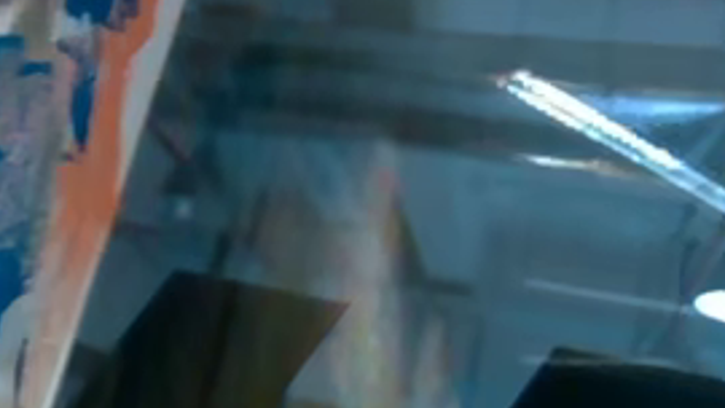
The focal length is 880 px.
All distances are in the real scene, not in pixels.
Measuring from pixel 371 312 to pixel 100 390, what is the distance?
0.312 m

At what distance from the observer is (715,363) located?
2.815ft

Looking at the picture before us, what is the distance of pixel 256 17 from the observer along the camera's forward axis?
1.078 metres

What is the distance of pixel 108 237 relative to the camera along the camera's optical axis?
99.5 centimetres

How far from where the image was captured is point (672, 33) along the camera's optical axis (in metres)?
0.993

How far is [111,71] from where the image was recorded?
961mm

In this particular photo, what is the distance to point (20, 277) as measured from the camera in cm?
84.6

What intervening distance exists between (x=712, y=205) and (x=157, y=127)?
1.982ft

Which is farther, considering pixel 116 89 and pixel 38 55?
pixel 116 89

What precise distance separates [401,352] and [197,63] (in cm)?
43.7

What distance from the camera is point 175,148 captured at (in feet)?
3.360

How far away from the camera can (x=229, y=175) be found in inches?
39.39

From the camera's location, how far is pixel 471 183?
0.956 metres

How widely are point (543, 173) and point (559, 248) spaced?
83 mm

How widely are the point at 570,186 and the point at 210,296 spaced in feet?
1.295

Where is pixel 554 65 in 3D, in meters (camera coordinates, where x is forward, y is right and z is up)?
(0.998, 0.201, 0.150)

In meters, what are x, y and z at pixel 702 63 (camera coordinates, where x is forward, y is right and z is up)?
(0.975, 0.344, 0.145)

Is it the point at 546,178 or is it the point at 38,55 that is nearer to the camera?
the point at 38,55

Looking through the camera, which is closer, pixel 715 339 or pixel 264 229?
pixel 715 339

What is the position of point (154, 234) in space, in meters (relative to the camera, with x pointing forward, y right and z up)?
(0.987, -0.242, -0.036)

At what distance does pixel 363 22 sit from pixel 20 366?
555mm
